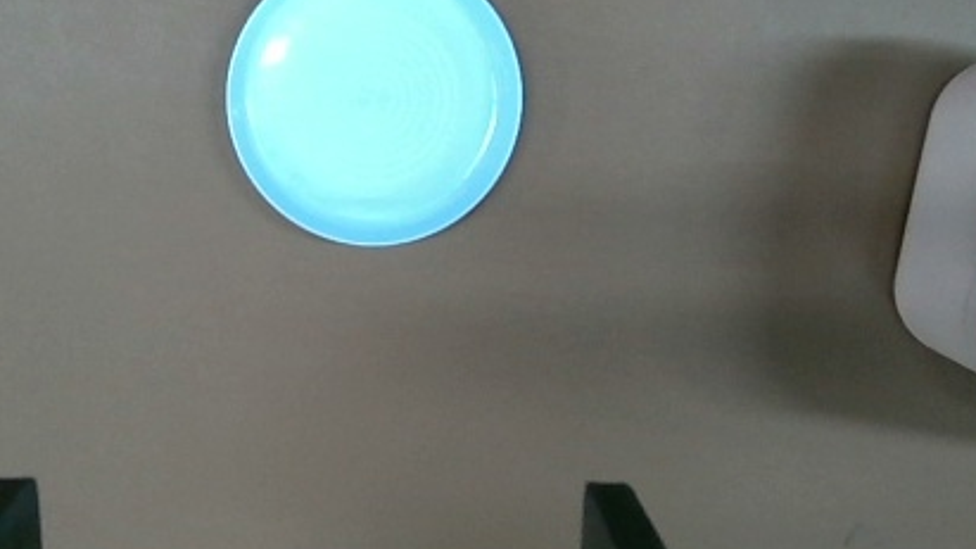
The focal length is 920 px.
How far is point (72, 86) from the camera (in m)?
0.594
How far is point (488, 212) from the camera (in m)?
0.609
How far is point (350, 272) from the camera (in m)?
0.610
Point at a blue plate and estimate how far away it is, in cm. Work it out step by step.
Location: (374, 70)
Edge pixels: (229, 97), (521, 97)
Size in pixels = 521 − 229 = 292 px
Real size ≈ 18.5 cm
Distance from the camera = focal length × real size / size in pixels = 920 × 18.5 / 292 = 58.3 cm
